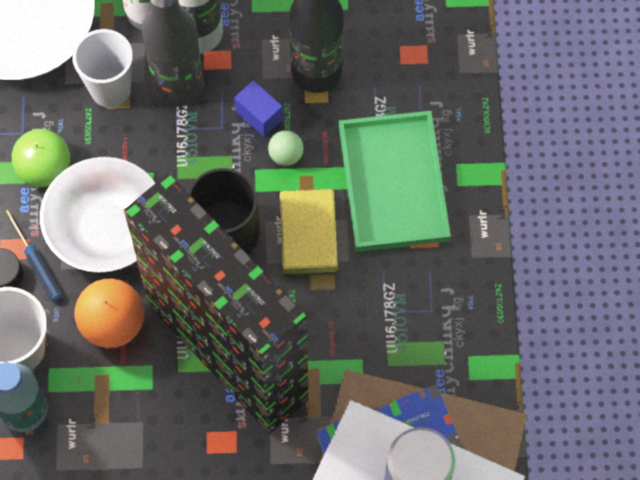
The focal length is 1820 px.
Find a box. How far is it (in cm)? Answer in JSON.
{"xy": [220, 303], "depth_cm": 172.3}
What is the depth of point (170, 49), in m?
1.982
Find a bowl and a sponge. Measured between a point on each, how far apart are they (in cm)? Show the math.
Bowl: pixel (93, 213), depth ≈ 206.2 cm
Sponge: pixel (308, 232), depth ≈ 203.0 cm
Gap in the image plane ≈ 24.5 cm
Depth gap = 206.2 − 203.0 = 3.2 cm
Straight-line distance = √(gap in the image plane² + depth gap²) = √(24.5² + 3.2²) = 24.7 cm
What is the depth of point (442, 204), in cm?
205.3
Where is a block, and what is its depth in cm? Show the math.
Pixel: (258, 108)
Edge pixels: (240, 92), (276, 124)
Apparent size = √((276 − 240)² + (124 − 92)²) = 48 px
Physical size ≈ 5.5 cm
Distance = focal length × physical size / apparent size = 1820 × 5.5 / 48 = 208.5 cm
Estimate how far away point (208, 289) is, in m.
1.728
